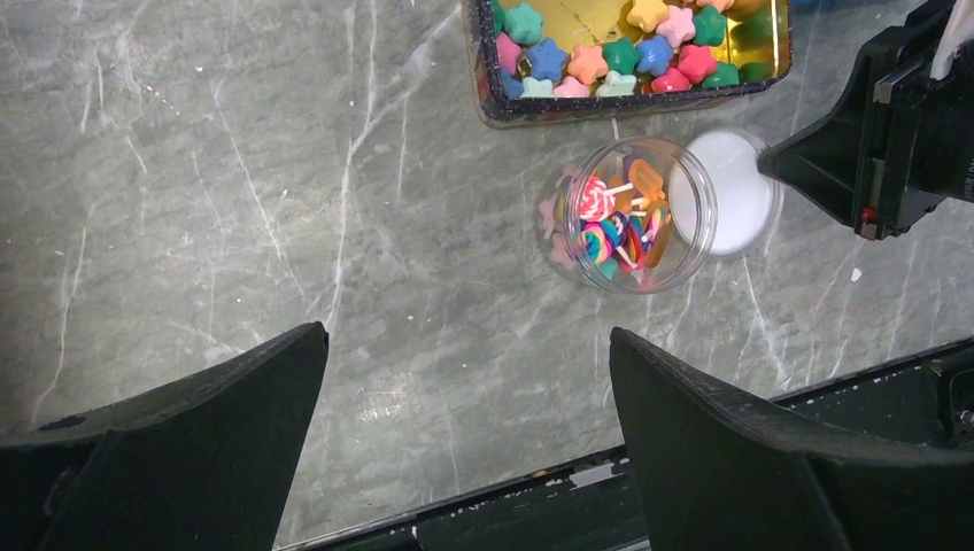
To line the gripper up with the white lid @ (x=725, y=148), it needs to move 16 cm right.
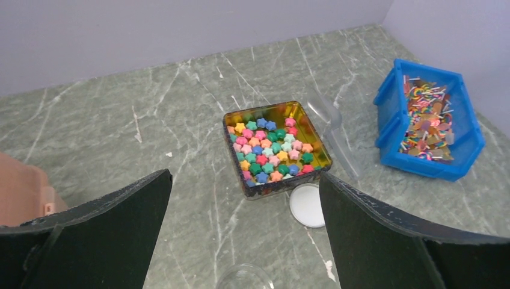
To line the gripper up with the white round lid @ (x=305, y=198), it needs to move 10 cm right.
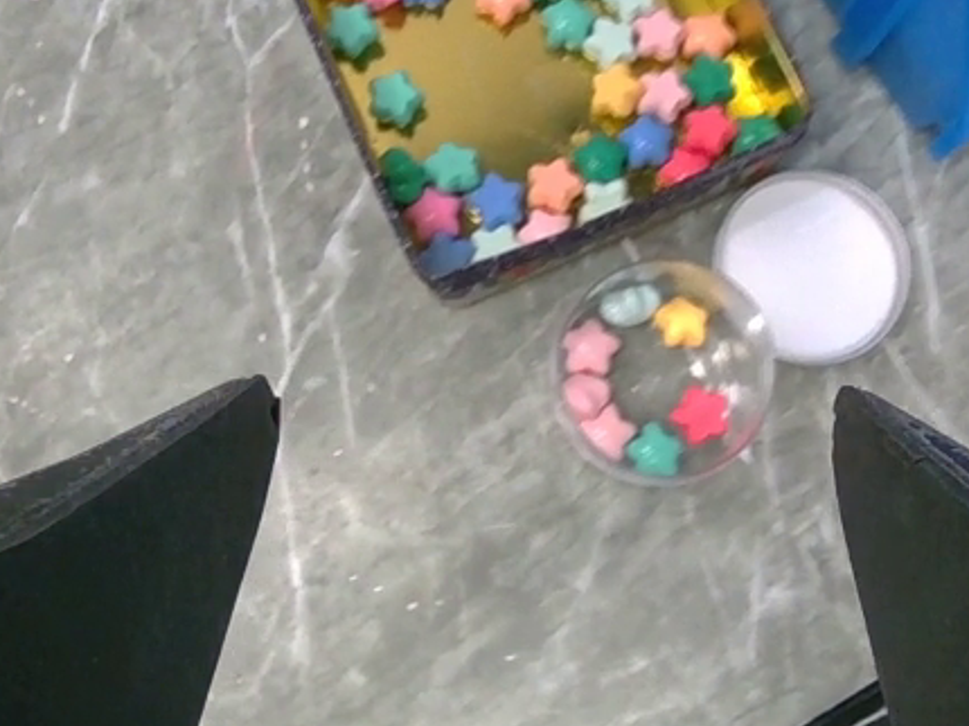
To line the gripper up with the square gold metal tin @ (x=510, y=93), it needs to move 3 cm left.
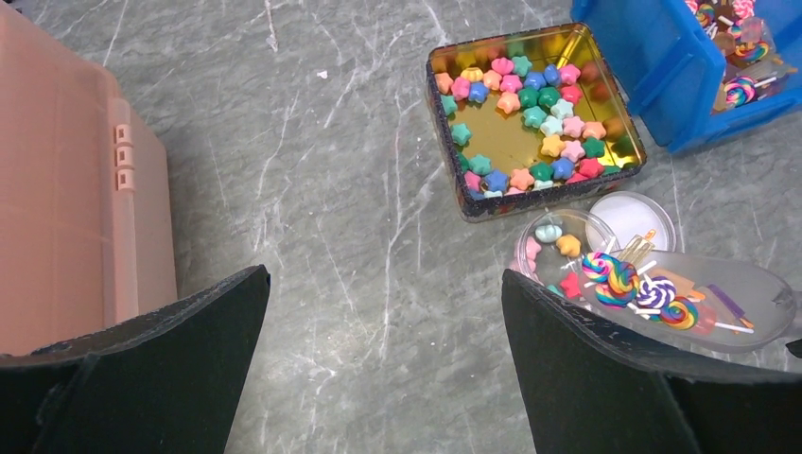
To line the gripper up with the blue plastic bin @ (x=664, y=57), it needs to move 24 cm right.
